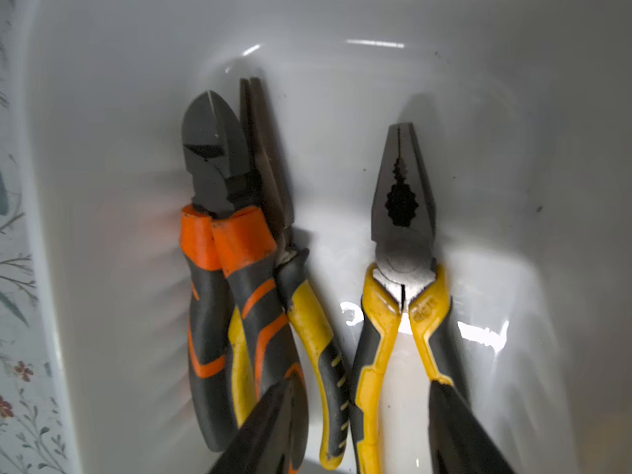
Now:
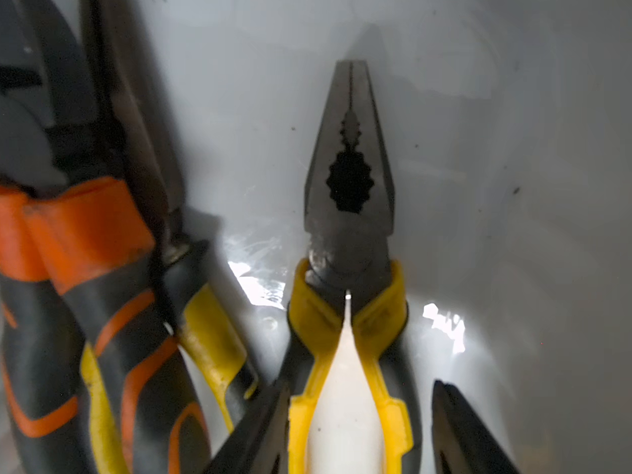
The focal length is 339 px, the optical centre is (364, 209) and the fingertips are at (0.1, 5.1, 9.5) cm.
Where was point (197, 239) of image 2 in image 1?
[301, 247]
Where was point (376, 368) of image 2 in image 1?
[427, 347]
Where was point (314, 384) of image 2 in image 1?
[381, 357]
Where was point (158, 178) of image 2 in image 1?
[279, 206]
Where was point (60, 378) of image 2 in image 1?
[217, 339]
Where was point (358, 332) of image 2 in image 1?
[412, 318]
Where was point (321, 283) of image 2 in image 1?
[384, 279]
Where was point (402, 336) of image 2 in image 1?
[448, 321]
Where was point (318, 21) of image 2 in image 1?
[380, 100]
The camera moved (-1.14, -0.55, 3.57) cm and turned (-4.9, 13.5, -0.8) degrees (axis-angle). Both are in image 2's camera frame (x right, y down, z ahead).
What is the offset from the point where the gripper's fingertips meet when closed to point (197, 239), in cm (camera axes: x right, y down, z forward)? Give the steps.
Same point in image 1: (301, 247)
Lens distortion: small
Corrected for the turn = (301, 247) rotated by (4.9, -13.5, 0.8) degrees = (213, 218)
Disparity in y = 218 - 239 = -21 px
Pixels from centre = 218 - 209 = 9 px
Depth = (focal length × move down - pixels from centre × move ahead) / disparity = (339 × (-0.55) - 9 × 3.57) / (-21) = (-186.45 - 32.13) / (-21) = -218.58 / (-21) = 10.4 cm
Right of the camera = (x - centre x) × depth / focal length = (197 - 364) × 10.4 / 339 = -5.1 cm
Down from the camera = (y - centre y) × depth / focal length = (239 - 209) × 10.4 / 339 = 0.9 cm
Offset = (right, down, depth) - fingertips = (-5.1, 0.9, 10.4) - (0.1, 5.1, 9.5) = (-5.2, -4.2, 0.9) cm
Between the fingers? no
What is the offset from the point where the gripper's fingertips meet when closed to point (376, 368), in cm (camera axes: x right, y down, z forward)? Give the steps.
Same point in image 1: (427, 347)
Lens distortion: small
Corrected for the turn = (427, 347) rotated by (4.9, -13.5, 0.8) degrees = (344, 313)
Disparity in y = 313 - 368 = -55 px
Pixels from centre = 313 - 209 = 104 px
Depth = (focal length × move down - pixels from centre × move ahead) / disparity = (339 × (-0.55) - 104 × 3.57) / (-55) = (-186.45 - 371.28) / (-55) = -557.73 / (-55) = 10.1 cm
Right of the camera ≈ 0.4 cm
Down from the camera ≈ 4.4 cm
Offset = (right, down, depth) - fingertips = (0.4, 4.4, 10.1) - (0.1, 5.1, 9.5) = (0.3, -0.7, 0.6) cm
Between the fingers? maybe
